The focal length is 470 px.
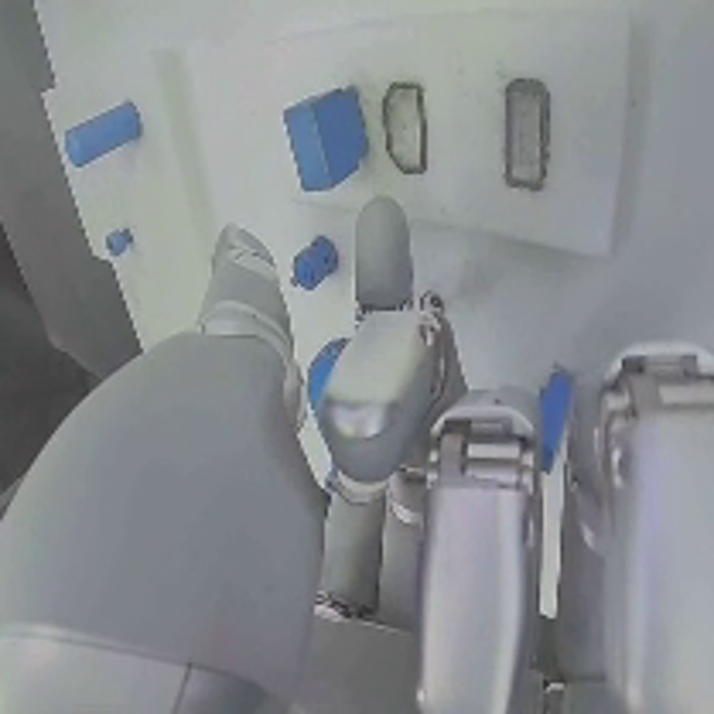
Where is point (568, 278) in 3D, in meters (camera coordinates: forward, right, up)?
(0.138, 0.067, 0.020)

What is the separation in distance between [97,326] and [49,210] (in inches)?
4.39

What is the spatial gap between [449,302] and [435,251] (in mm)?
17

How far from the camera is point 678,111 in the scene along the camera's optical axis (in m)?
0.097

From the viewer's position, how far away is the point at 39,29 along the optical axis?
0.814ft

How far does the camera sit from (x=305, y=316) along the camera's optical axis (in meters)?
0.226

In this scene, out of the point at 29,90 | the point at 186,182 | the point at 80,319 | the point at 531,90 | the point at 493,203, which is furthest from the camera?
the point at 80,319

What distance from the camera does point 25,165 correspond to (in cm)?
37.8

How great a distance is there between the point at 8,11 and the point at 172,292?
249 mm

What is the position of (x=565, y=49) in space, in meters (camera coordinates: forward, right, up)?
(0.101, 0.054, 0.061)

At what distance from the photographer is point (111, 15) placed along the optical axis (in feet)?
0.640

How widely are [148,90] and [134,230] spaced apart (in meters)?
0.089

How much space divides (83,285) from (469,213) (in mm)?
416

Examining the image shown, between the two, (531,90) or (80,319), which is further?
(80,319)

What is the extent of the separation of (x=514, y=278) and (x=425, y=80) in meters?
0.059

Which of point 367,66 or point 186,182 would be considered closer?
point 367,66

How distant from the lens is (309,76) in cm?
15.1

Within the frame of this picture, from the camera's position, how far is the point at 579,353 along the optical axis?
14.8 centimetres

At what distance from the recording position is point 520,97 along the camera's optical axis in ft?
0.371

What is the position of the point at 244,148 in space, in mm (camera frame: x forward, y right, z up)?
(192, -49, 74)

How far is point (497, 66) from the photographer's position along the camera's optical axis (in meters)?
0.113

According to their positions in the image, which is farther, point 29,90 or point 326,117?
point 29,90

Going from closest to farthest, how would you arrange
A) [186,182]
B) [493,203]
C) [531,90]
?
1. [531,90]
2. [493,203]
3. [186,182]
